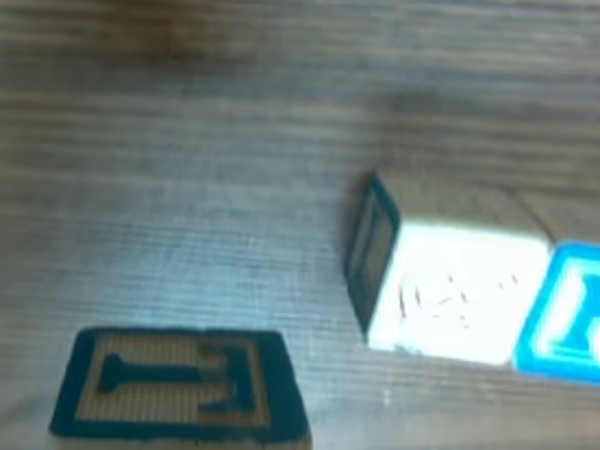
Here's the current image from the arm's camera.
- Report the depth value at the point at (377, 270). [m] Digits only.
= 0.153
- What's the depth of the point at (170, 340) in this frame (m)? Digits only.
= 0.097
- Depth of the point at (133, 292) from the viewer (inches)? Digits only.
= 6.9
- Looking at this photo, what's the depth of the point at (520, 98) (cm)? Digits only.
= 16.7
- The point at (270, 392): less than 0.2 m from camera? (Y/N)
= Y
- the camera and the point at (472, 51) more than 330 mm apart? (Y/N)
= N
